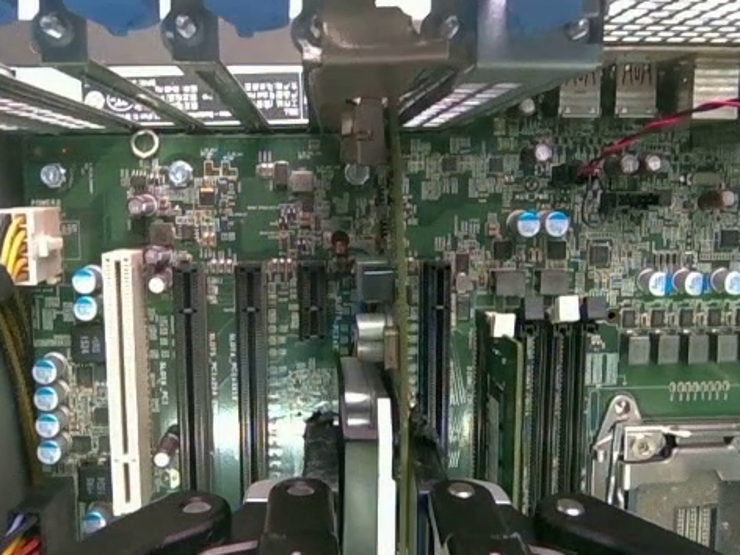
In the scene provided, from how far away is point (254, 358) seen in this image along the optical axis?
0.695 feet

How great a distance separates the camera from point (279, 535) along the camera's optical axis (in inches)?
3.61

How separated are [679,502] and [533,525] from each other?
6.13 inches

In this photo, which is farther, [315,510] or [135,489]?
[135,489]

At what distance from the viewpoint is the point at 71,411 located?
20.8 centimetres

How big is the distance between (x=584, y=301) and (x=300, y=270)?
3.65 inches

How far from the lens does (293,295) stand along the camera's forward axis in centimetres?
21.1

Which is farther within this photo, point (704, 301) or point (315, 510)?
point (704, 301)

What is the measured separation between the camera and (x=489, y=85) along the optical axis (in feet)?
0.376

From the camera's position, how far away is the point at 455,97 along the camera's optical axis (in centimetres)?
12.8

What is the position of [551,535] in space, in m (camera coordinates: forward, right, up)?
(0.100, 0.028, -0.041)

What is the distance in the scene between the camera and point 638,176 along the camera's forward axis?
0.696 feet

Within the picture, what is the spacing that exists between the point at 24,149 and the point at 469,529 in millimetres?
183

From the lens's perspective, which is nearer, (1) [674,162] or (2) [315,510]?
(2) [315,510]

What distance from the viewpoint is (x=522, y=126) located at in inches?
8.19

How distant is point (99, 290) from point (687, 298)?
0.202 meters

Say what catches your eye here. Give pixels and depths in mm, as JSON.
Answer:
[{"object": "board", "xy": [245, 201], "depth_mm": 205}, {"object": "gpu", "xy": [372, 477], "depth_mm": 134}]

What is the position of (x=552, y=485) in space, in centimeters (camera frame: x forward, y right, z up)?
(22.5, 6.5, -7.4)
